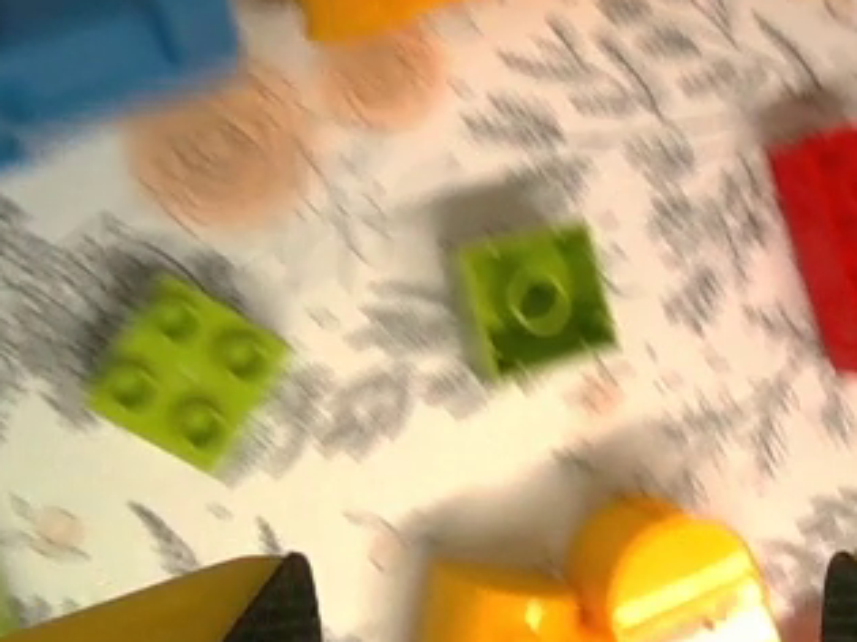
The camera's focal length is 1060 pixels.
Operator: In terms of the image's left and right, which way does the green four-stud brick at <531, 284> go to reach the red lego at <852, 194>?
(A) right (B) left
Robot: A
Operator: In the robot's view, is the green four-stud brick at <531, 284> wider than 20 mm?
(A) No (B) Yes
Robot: B
